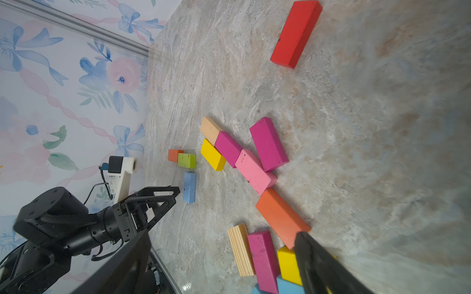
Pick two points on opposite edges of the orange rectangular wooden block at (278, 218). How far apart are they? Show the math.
Actual size: about 3.3 cm
Opposite edges: (271, 226), (291, 207)
Apparent size = sqrt((291 - 271)^2 + (226 - 207)^2) = 28 px
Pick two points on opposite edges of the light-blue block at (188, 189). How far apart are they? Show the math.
Actual size: about 6.2 cm
Opposite edges: (188, 202), (190, 172)
Apparent size = sqrt((190 - 188)^2 + (202 - 172)^2) = 30 px
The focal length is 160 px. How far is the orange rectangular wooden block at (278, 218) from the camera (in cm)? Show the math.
Depth = focal length * actual size / apparent size = 160 * 3.3 / 28 = 18.9 cm
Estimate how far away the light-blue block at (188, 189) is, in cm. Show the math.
Depth = focal length * actual size / apparent size = 160 * 6.2 / 30 = 33.1 cm
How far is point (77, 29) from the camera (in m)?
0.594
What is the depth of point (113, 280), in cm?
6.5
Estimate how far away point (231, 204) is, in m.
0.278
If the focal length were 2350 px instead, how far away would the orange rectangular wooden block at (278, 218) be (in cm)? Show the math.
Depth = focal length * actual size / apparent size = 2350 * 3.3 / 28 = 277.0 cm
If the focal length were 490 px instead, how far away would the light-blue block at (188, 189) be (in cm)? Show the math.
Depth = focal length * actual size / apparent size = 490 * 6.2 / 30 = 101.3 cm
